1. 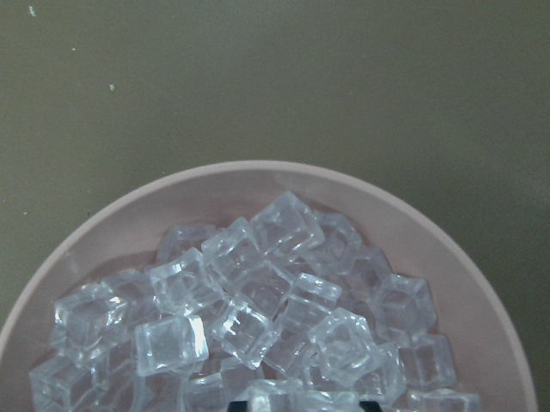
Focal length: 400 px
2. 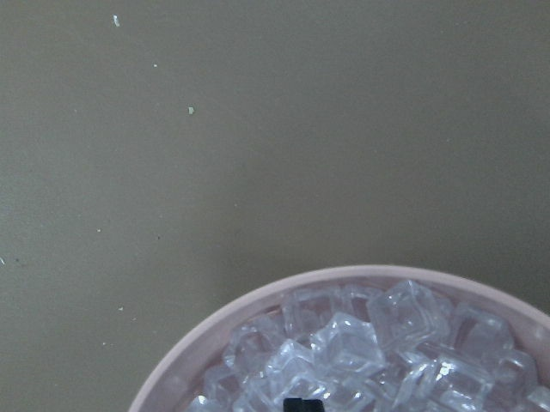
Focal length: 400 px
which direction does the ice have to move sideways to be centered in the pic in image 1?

Right

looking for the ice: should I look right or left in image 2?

Right

